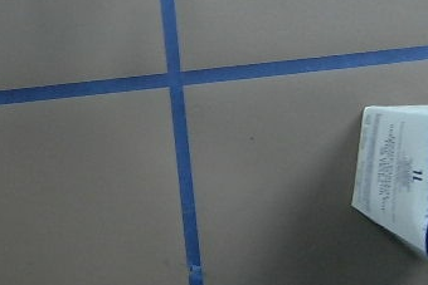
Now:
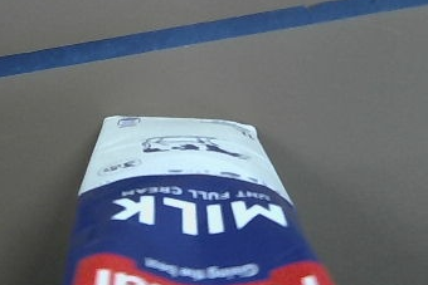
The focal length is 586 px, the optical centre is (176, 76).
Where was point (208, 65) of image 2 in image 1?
out of view
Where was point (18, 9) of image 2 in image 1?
[312, 28]
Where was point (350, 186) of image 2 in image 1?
out of view
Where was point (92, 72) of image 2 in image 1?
[358, 74]
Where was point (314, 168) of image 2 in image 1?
out of view
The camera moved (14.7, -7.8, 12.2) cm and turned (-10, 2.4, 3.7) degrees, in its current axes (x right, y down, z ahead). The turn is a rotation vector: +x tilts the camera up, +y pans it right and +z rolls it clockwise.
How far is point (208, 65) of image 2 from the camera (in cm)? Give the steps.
Same point in image 1: out of view, so can't triangulate
Estimated depth ≈ 28.4 cm
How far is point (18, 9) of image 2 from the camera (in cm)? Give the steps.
Same point in image 1: (312, 28)
Lens distortion: small
Corrected for the turn = (312, 28) rotated by (10, -2.4, -3.7) degrees = (283, -85)
Parallax in x = 283 - 18 = 265 px
Pixels from centre = 283 - 176 = 107 px
Depth = (focal length · move right - pixels from centre · move ahead) / parallax = (586 · 14.7 - 107 · 12.2) / 265 = (8614.2 - 1305.4) / 265 = 7308.8 / 265 = 27.6 cm
